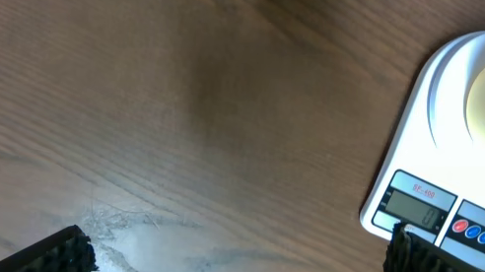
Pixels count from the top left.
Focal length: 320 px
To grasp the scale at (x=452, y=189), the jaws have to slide right.
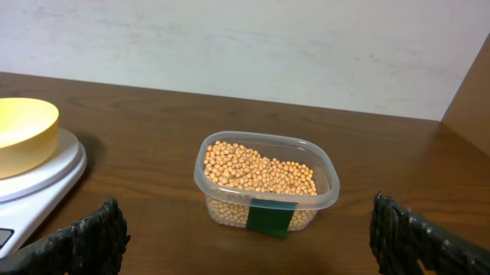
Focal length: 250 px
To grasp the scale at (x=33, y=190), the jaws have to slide left.
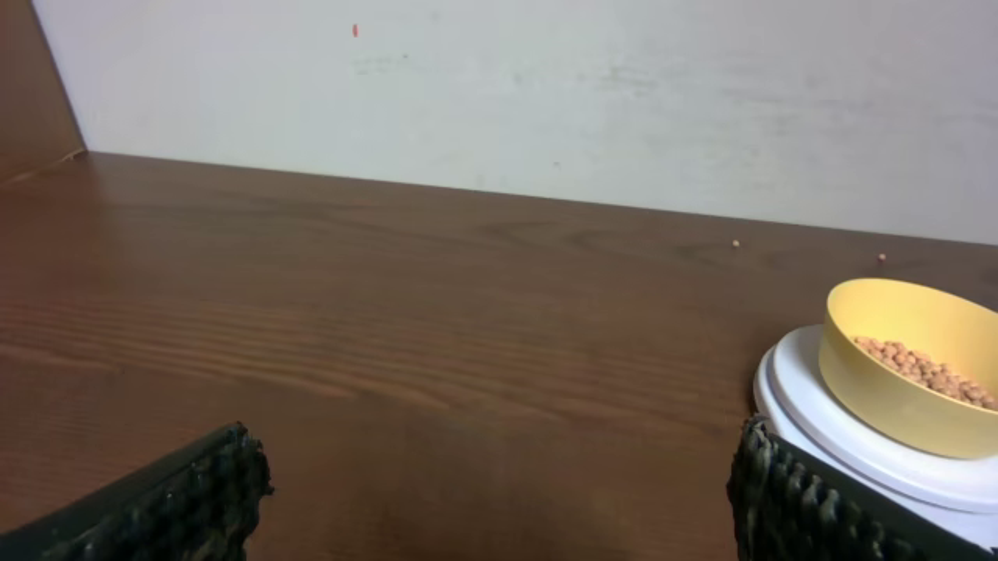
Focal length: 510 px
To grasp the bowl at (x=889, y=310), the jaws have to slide right.
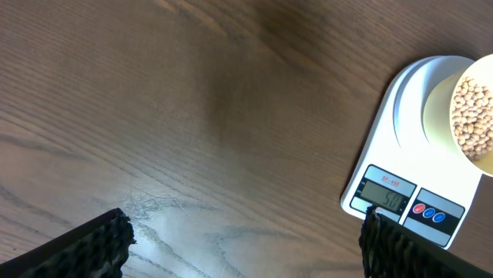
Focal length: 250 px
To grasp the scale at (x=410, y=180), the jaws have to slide right.
